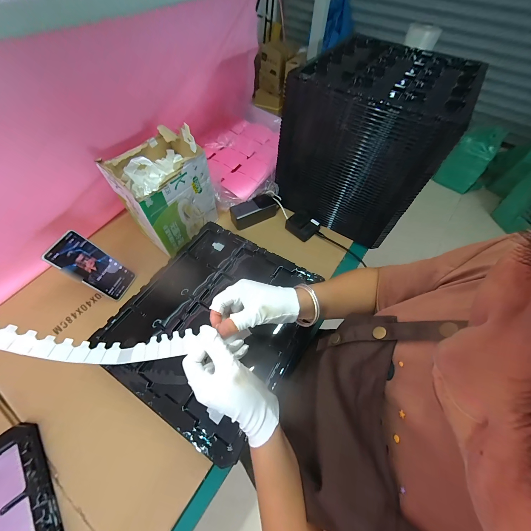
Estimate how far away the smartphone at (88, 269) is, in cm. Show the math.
Edges: (55, 243), (126, 290)
Actual span across the view ≈ 19.0 cm
Span in pixels = √((126 - 55)² + (290 - 243)²) = 85 px
Focal length ≈ 230 px
Depth = focal length × actual span / span in pixels = 230 × 19.0 / 85 = 51.4 cm
